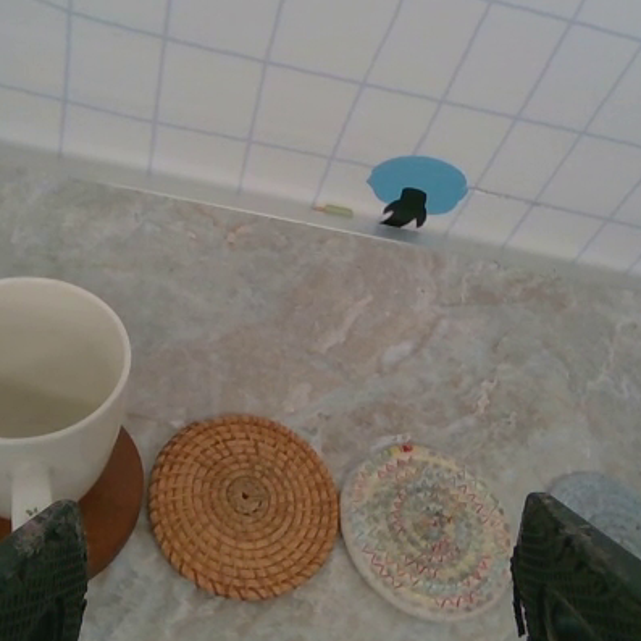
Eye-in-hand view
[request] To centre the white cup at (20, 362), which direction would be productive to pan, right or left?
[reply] left
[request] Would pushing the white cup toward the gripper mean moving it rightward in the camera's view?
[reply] yes
